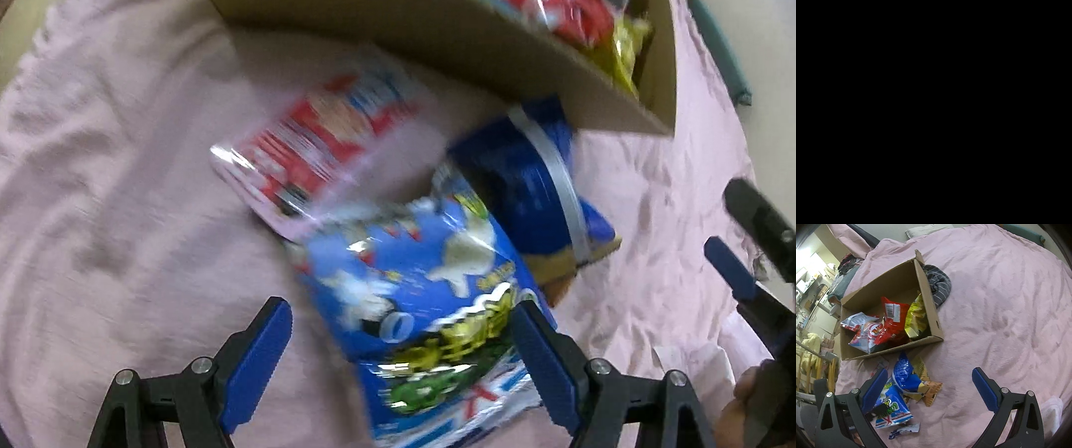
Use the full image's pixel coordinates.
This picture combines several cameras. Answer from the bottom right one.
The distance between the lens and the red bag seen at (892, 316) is 0.196 metres.
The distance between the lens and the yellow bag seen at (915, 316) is 0.194 metres.
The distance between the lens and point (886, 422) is 0.156 metres.
